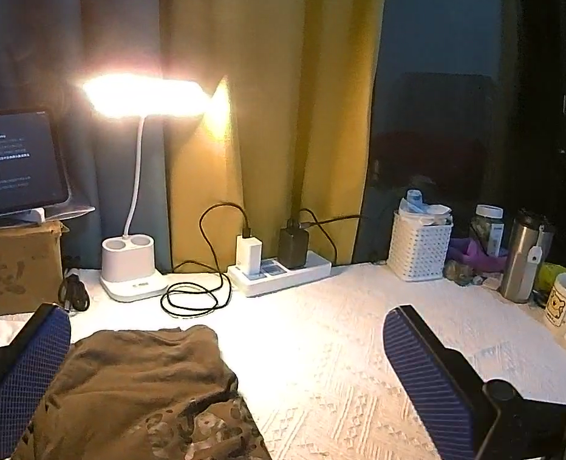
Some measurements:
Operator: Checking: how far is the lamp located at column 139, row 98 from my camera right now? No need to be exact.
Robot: 0.45 m
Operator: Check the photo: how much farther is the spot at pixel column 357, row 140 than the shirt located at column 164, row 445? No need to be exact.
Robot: 0.32 m
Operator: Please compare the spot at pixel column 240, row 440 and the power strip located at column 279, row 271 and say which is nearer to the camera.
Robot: the spot at pixel column 240, row 440
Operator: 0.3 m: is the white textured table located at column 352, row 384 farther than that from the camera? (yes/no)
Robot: yes
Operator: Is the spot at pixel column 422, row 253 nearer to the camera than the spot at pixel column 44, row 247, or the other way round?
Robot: the spot at pixel column 44, row 247
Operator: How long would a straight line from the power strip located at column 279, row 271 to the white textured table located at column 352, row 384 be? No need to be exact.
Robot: 0.27 m
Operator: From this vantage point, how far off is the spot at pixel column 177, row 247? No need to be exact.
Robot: 0.65 m
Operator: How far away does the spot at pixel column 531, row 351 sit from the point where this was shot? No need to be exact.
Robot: 0.47 m
